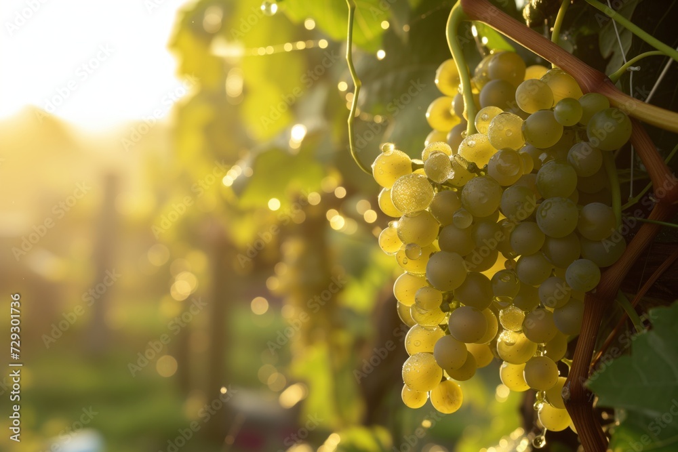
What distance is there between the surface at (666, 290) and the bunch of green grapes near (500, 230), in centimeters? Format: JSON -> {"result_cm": 7.4}
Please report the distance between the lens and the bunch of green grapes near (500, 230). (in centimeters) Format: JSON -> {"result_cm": 34.6}
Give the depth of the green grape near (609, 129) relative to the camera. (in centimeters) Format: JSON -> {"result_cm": 32.5}
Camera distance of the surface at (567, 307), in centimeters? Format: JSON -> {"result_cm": 33.7}
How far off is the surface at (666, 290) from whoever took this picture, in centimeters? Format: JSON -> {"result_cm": 35.1}
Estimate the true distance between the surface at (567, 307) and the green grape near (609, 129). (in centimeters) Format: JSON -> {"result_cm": 7.1}
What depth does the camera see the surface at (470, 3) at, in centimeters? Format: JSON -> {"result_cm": 35.9}
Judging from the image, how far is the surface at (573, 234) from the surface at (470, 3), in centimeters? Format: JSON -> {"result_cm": 10.7}
